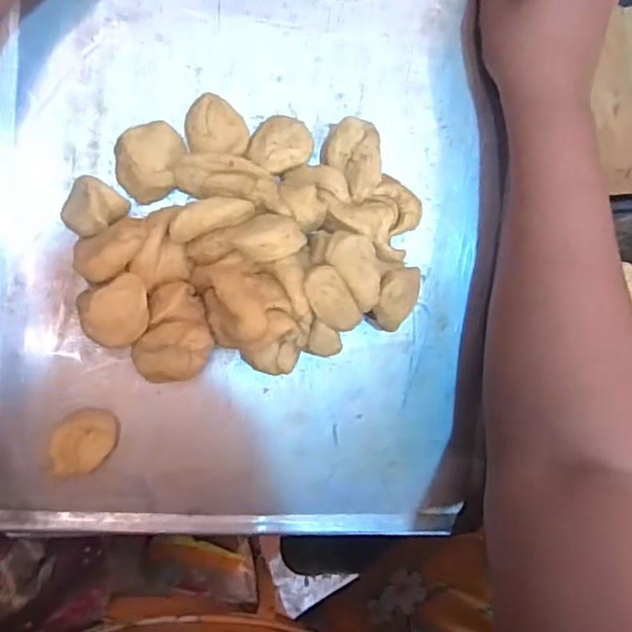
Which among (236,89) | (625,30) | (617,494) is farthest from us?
(625,30)

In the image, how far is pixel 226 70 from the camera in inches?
14.02

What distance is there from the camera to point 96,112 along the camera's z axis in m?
0.34

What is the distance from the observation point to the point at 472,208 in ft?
1.30

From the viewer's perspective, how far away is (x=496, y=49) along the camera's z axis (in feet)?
1.16

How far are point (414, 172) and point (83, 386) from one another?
0.809 ft

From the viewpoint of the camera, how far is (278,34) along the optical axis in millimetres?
361

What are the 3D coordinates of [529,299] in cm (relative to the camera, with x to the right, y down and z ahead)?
(12.2, -0.9, 33.9)

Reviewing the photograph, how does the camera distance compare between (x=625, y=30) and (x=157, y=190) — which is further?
(x=625, y=30)

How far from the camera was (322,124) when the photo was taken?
0.37 m

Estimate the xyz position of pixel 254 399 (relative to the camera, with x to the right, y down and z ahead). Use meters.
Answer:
(-0.039, 0.053, 0.375)

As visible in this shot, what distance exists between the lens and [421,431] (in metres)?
0.40

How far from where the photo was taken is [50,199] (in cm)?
34.1

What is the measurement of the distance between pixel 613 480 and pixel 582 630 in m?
0.07

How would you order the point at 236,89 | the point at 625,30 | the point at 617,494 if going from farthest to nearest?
the point at 625,30 → the point at 236,89 → the point at 617,494

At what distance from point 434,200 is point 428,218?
0.041 feet

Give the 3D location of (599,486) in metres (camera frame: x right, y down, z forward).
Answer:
(0.139, 0.083, 0.291)

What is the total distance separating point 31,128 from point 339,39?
0.19 metres

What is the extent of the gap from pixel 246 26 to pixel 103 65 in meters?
0.09

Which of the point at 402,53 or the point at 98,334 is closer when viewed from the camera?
the point at 98,334

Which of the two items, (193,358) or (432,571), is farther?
(432,571)

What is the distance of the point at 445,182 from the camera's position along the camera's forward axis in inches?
15.37

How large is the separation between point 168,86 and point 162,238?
0.304 feet
